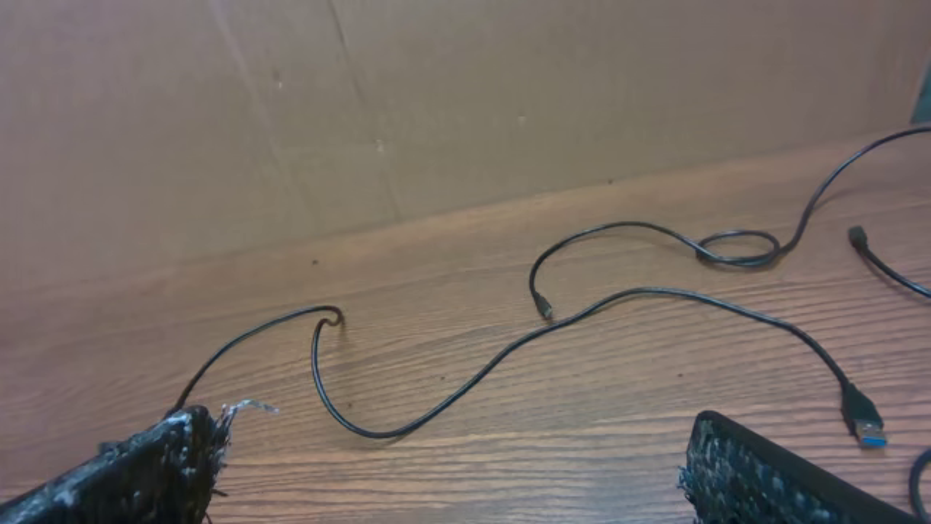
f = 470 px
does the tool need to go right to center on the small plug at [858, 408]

yes

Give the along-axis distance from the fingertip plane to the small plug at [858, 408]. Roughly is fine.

around 0.16 metres

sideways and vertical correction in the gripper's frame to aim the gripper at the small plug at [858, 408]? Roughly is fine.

right: 0.25 metres, down: 0.14 metres

